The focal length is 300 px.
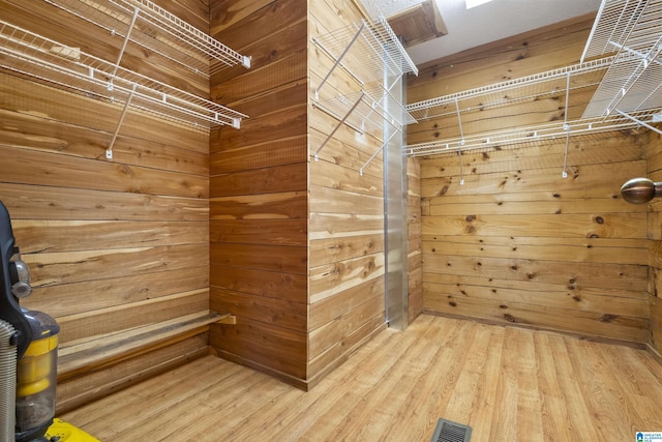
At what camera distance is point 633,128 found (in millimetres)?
1974

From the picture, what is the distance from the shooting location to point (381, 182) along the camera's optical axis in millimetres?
2307

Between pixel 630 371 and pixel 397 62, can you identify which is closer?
pixel 630 371

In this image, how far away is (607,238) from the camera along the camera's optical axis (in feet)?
6.78

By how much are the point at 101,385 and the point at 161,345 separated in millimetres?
279

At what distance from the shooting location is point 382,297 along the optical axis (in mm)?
2295

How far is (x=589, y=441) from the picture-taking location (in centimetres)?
113

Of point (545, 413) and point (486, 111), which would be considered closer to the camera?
point (545, 413)

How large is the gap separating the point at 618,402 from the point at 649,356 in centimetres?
78

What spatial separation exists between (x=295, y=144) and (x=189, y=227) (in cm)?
84

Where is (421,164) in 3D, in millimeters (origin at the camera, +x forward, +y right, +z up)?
(2766, 839, 527)

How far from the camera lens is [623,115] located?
1.81m

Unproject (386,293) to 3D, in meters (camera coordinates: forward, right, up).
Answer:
(2.35, 0.44, -0.57)

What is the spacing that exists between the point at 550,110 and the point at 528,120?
0.51 feet

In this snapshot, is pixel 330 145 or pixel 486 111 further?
pixel 486 111

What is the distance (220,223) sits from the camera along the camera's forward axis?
1.84 metres

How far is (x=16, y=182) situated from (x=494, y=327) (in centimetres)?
297

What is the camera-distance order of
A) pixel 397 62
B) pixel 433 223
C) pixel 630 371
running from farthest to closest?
pixel 433 223
pixel 397 62
pixel 630 371

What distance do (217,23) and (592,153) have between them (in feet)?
8.83

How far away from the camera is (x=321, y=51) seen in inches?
64.3

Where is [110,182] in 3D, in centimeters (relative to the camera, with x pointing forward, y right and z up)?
(145, -107, 19)

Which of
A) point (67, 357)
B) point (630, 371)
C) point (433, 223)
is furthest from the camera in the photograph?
point (433, 223)

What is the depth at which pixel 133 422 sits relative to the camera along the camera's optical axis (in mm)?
1232
